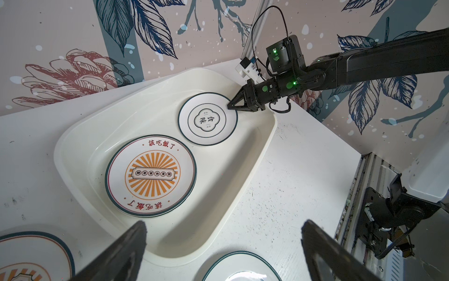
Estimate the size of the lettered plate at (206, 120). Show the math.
Physical span ≈ 19.0 cm
Edge pixels: (178, 119), (237, 119)
Span in pixels = 237 − 178 = 59 px
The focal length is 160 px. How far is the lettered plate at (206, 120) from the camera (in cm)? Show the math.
Distance = focal length × physical span ÷ span in pixels = 160 × 19.0 ÷ 59 = 51.5 cm
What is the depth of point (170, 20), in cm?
50.8
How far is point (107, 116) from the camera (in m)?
0.341
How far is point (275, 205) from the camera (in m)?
0.404
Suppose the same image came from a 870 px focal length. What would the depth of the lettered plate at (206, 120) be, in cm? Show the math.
Distance = focal length × physical span ÷ span in pixels = 870 × 19.0 ÷ 59 = 280.2 cm
